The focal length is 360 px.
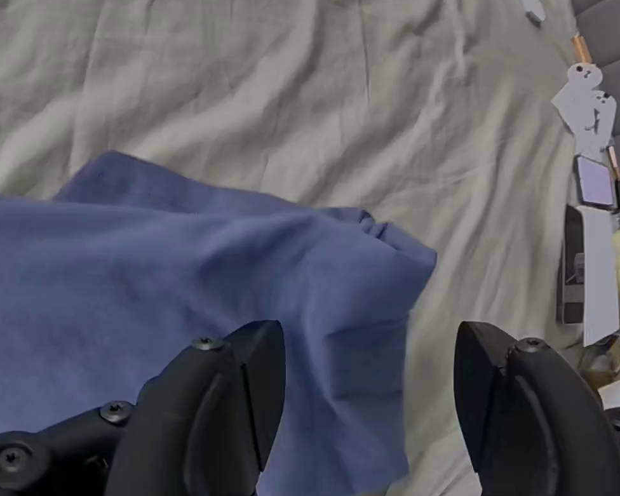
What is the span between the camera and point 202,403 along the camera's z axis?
0.077m

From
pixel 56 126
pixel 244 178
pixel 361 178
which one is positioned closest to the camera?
pixel 56 126

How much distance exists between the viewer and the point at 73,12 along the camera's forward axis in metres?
0.156

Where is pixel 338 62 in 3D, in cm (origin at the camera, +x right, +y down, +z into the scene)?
(1.8, -13.9, 24.7)

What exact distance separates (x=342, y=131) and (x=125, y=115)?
0.474 ft

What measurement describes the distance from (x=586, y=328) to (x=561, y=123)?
31.3 centimetres

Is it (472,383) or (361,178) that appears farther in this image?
(361,178)

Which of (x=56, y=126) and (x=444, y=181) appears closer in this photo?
(x=56, y=126)

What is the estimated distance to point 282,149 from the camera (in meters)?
0.223

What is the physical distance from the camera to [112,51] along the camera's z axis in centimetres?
17.0

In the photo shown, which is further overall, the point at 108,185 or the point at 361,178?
the point at 361,178

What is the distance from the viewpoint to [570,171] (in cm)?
43.0

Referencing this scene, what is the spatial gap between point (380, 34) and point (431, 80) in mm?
67

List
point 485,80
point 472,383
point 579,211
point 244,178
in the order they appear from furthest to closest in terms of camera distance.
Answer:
point 579,211, point 485,80, point 244,178, point 472,383

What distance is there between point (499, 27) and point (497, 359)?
0.476 metres

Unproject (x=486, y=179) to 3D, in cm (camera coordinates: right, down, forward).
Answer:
(17.3, -6.3, 32.2)

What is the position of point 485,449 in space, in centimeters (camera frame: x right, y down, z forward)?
(4.6, 6.0, 8.6)

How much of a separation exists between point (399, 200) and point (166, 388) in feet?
0.741

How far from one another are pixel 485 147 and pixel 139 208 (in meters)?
0.315

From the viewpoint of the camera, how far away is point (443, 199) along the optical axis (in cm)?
29.2

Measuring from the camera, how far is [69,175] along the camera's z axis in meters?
0.163

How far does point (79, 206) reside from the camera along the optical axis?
0.163 meters

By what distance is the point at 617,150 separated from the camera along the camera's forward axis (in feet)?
1.787
